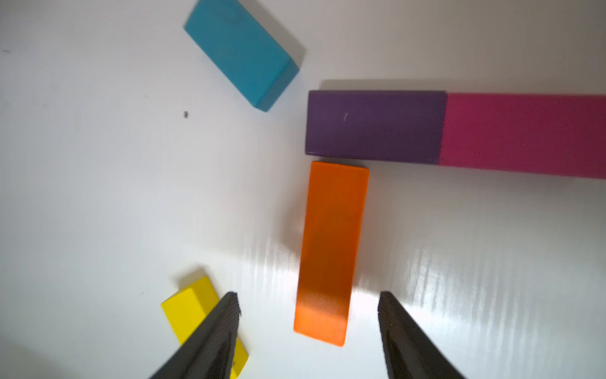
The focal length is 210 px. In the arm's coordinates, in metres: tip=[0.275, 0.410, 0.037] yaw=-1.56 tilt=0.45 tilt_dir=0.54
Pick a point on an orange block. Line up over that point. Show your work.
Orange block: pixel (337, 182)
Going straight down, the gripper lands at: (310, 292)
Offset right in the image ≈ 0.013 m
Offset up in the image ≈ 0.053 m
Image right, in the arm's axes = (cos(yaw), sin(yaw)) = (cos(-1.56), sin(-1.56)) = (0.011, -1.000)
Image up, in the arm's axes = (-sin(yaw), cos(yaw)) = (1.000, 0.011)
Move = offset right × image right + offset up × image up = 0.013 × (0.011, -1.000) + 0.053 × (1.000, 0.011) = (0.053, -0.012) m
New position = tip + move = (0.275, 0.410) + (0.053, -0.012) = (0.328, 0.398) m
Distance to move = √(0.053² + (-0.012)²) = 0.054 m
Lined up already (within 0.02 m)? 0.054 ≥ 0.02, so no
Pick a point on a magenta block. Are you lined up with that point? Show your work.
Magenta block: pixel (527, 133)
Going straight down, the gripper lands at: (310, 292)
Offset right in the image ≈ 0.084 m
Offset up in the image ≈ 0.072 m
Image right, in the arm's axes = (cos(yaw), sin(yaw)) = (cos(-1.56), sin(-1.56)) = (0.011, -1.000)
Image up, in the arm's axes = (-sin(yaw), cos(yaw)) = (1.000, 0.011)
Move = offset right × image right + offset up × image up = 0.084 × (0.011, -1.000) + 0.072 × (1.000, 0.011) = (0.073, -0.083) m
New position = tip + move = (0.275, 0.410) + (0.073, -0.083) = (0.348, 0.327) m
Distance to move = √(0.073² + (-0.083)²) = 0.111 m
Lined up (within 0.02 m)? 0.111 ≥ 0.02, so no
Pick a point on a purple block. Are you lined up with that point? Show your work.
Purple block: pixel (379, 125)
Going straight down, the gripper lands at: (310, 292)
Offset right in the image ≈ 0.030 m
Offset up in the image ≈ 0.077 m
Image right, in the arm's axes = (cos(yaw), sin(yaw)) = (cos(-1.56), sin(-1.56)) = (0.011, -1.000)
Image up, in the arm's axes = (-sin(yaw), cos(yaw)) = (1.000, 0.011)
Move = offset right × image right + offset up × image up = 0.030 × (0.011, -1.000) + 0.077 × (1.000, 0.011) = (0.077, -0.029) m
New position = tip + move = (0.275, 0.410) + (0.077, -0.029) = (0.352, 0.381) m
Distance to move = √(0.077² + (-0.029)²) = 0.082 m
Lined up (within 0.02 m)? 0.082 ≥ 0.02, so no
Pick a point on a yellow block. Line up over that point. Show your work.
Yellow block: pixel (188, 307)
Going straight down, the gripper lands at: (310, 292)
Offset right in the image ≈ -0.076 m
Offset up in the image ≈ -0.019 m
Image right, in the arm's axes = (cos(yaw), sin(yaw)) = (cos(-1.56), sin(-1.56)) = (0.011, -1.000)
Image up, in the arm's axes = (-sin(yaw), cos(yaw)) = (1.000, 0.011)
Move = offset right × image right + offset up × image up = -0.076 × (0.011, -1.000) + (-0.019) × (1.000, 0.011) = (-0.020, 0.076) m
New position = tip + move = (0.275, 0.410) + (-0.020, 0.076) = (0.255, 0.486) m
Distance to move = √((-0.020)² + 0.076²) = 0.079 m
Lined up already (within 0.02 m)? 0.079 ≥ 0.02, so no
